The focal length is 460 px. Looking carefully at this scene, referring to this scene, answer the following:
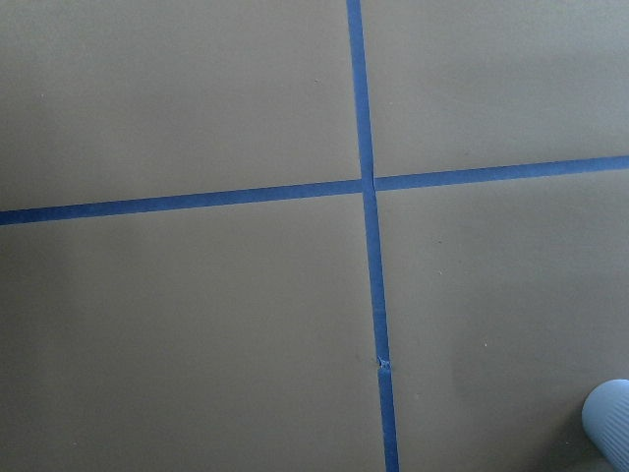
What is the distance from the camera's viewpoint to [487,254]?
13.29 inches

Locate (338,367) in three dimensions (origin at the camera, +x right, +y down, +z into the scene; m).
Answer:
(0.018, 0.096, 0.340)

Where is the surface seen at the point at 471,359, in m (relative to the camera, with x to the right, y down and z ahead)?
(0.116, 0.090, 0.341)

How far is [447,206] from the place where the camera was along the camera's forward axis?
33.6 centimetres

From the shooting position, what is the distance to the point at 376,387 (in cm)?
34.1

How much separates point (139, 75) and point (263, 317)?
7.80 inches

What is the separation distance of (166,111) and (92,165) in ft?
0.220

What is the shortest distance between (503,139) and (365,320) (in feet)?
0.548

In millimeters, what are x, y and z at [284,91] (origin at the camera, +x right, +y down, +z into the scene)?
(-22, -107, 332)

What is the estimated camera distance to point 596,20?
0.331m

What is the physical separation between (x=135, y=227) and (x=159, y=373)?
0.109 m

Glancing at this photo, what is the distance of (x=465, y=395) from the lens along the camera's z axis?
342 millimetres

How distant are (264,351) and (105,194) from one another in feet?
0.539

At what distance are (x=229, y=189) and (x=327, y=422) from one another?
0.188 m

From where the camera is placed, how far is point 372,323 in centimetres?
33.9

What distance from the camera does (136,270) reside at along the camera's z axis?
0.337 meters

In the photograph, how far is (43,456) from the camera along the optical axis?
342mm

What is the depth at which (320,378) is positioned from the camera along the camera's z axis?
13.41 inches
